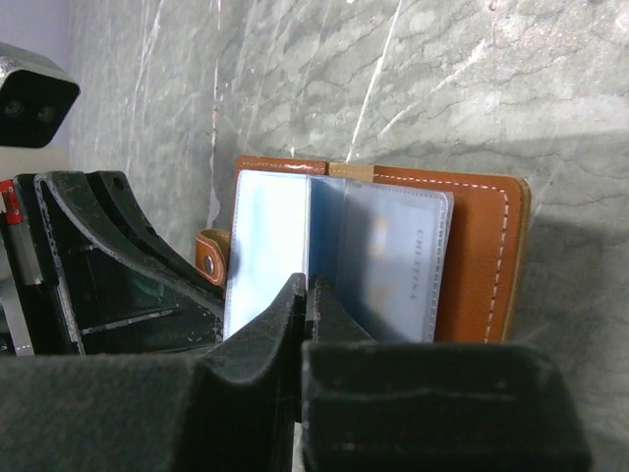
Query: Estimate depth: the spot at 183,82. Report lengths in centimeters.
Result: 29.6 centimeters
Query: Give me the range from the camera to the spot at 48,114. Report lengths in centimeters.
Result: 21.9 centimeters
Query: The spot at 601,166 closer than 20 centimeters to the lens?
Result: yes
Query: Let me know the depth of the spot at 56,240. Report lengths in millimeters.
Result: 194 millimeters
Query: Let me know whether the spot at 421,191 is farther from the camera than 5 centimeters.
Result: yes
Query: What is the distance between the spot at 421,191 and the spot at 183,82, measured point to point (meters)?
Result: 0.231 meters
